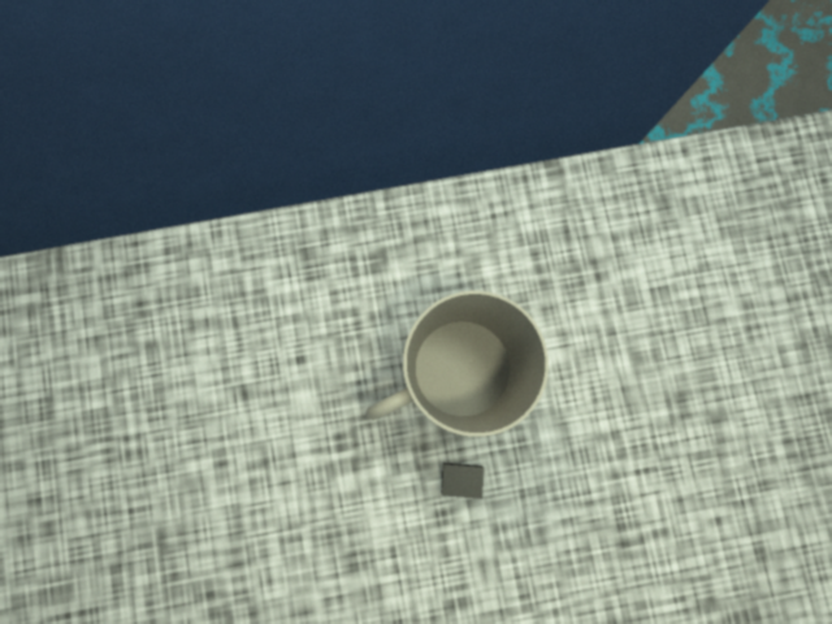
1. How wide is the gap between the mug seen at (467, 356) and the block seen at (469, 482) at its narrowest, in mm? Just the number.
33
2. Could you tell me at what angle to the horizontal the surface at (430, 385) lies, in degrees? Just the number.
0
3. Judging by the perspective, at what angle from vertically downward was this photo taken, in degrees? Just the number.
8
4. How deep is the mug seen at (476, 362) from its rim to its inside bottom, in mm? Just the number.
96
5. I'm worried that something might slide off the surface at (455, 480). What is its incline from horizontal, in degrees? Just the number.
0
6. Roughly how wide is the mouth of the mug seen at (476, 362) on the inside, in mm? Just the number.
86
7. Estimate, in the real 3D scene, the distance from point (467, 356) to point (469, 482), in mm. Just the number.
95
